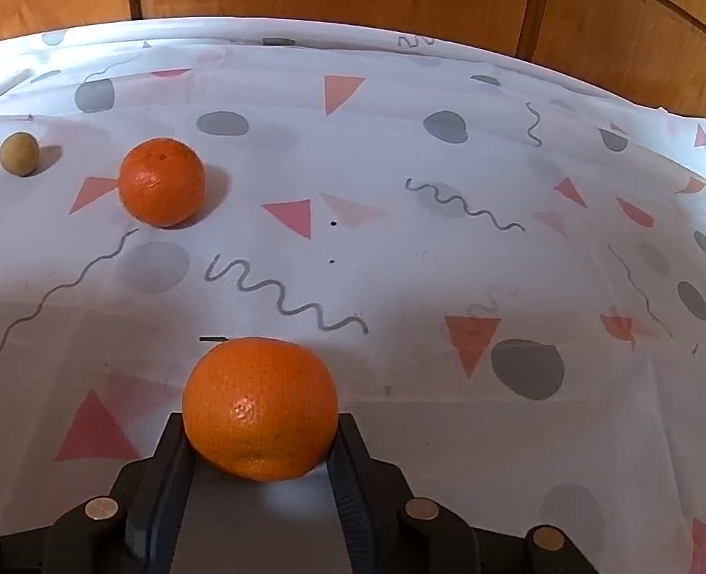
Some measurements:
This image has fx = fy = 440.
Measure the straight-line distance from the point at (273, 569) to the point at (75, 145).
Options: 0.105 m | 0.385 m | 0.250 m | 0.162 m
0.250 m
In terms of depth, which comes first from the camera: the point at (75, 145) or the point at (18, 305)?
Options: the point at (18, 305) | the point at (75, 145)
the point at (18, 305)
Depth to the point at (275, 48), please.
Options: 0.335 m | 0.215 m
0.335 m
depth from camera for the point at (182, 474)
Options: 0.032 m | 0.092 m | 0.054 m | 0.157 m
0.092 m
In this picture, how far from the camera is the point at (353, 180)?
Options: 0.453 m | 0.226 m
0.226 m
Say which is more distant from the camera: the point at (350, 244) or the point at (273, 569).
Options: the point at (273, 569) | the point at (350, 244)
the point at (350, 244)
